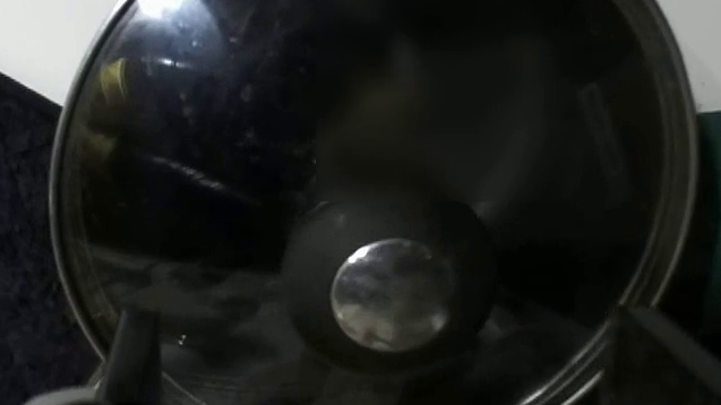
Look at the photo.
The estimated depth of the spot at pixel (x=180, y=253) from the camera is 9.5 inches.
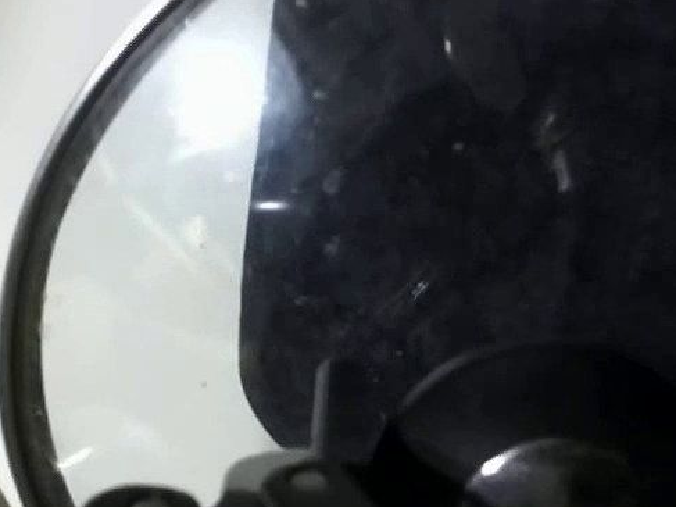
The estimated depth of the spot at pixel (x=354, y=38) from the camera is 6.9 inches.
